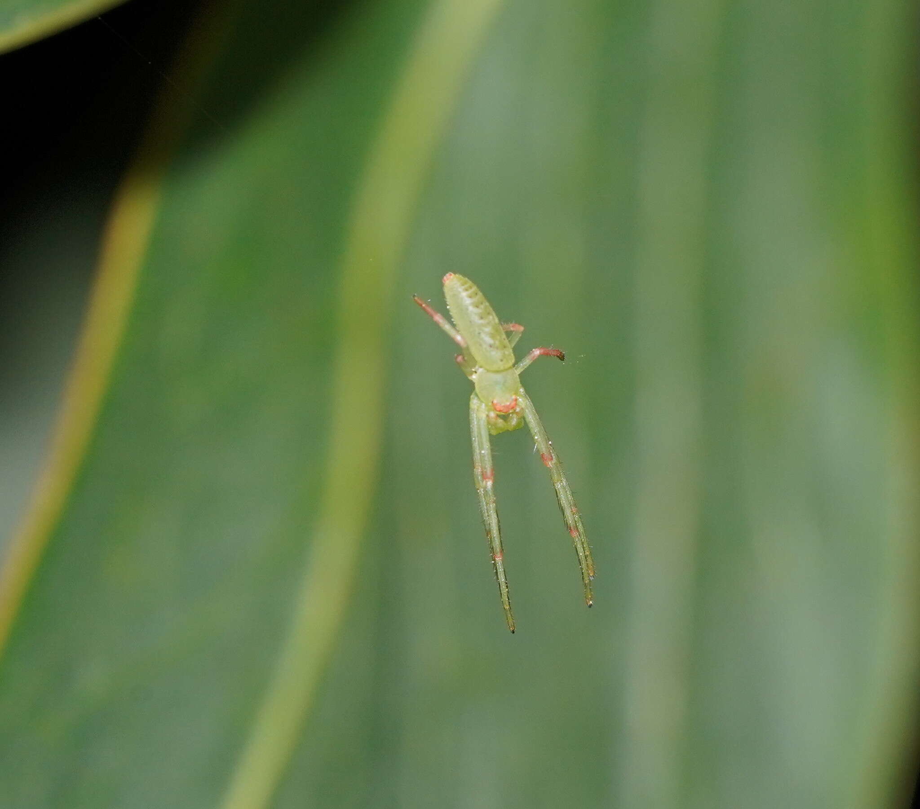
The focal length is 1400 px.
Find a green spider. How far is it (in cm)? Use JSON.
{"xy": [501, 413], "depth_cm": 6.3}
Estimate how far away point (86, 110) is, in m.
0.067
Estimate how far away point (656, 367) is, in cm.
5.3
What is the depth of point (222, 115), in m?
0.056
